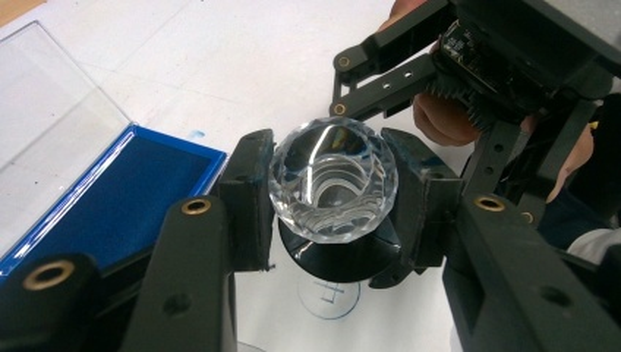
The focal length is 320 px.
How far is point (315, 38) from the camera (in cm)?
35.7
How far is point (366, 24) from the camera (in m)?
0.38
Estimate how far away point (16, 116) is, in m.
0.23
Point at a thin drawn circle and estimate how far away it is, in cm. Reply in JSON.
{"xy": [328, 298], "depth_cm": 19.7}
